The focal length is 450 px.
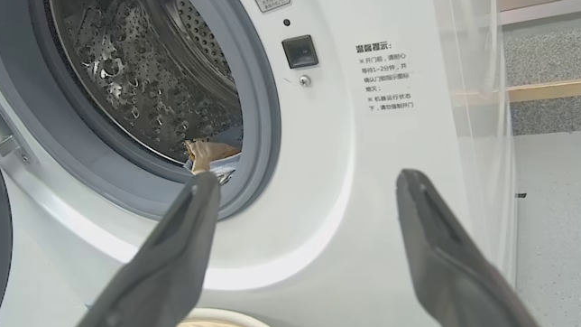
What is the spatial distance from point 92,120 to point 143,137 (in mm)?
67

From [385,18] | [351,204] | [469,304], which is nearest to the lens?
[469,304]

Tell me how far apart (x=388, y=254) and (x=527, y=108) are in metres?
0.692

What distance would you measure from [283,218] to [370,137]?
157mm

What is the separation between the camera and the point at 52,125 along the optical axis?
52.1 cm

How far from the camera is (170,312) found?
0.260ft

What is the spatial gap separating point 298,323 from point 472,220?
25.2 centimetres

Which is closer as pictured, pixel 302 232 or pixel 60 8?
pixel 302 232

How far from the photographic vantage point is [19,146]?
1.802ft

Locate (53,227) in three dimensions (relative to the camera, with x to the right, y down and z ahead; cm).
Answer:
(-31.3, 8.4, 60.6)

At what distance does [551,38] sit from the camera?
0.999 metres

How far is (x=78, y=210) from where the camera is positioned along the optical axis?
0.589 meters

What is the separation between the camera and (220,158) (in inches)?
20.48

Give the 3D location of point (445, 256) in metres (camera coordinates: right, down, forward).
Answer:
(0.027, 0.016, 0.079)

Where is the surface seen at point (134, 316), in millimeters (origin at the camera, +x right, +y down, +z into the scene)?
(-24, 24, 73)

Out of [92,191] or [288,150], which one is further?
[92,191]

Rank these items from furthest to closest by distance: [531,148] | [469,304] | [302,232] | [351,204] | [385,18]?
[531,148]
[302,232]
[351,204]
[385,18]
[469,304]

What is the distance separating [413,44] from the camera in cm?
25.8

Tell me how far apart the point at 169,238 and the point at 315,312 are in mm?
411

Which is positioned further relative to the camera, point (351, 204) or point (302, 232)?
point (302, 232)

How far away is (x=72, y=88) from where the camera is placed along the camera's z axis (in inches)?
21.11

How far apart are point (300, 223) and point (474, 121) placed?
183mm

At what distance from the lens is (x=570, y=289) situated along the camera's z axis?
63.4 cm
